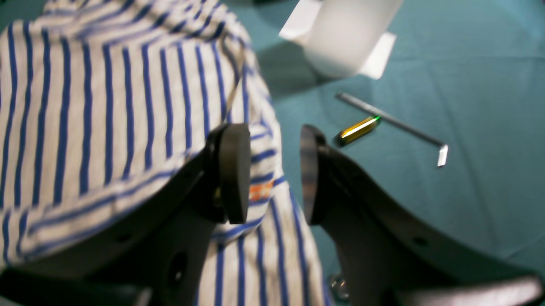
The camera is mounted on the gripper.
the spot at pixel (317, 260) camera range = 20.9 centimeters
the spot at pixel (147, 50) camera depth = 23.8 centimeters
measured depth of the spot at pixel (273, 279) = 19.7 centimeters
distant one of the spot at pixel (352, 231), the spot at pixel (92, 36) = the spot at pixel (92, 36)
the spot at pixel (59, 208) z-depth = 18.6 centimeters
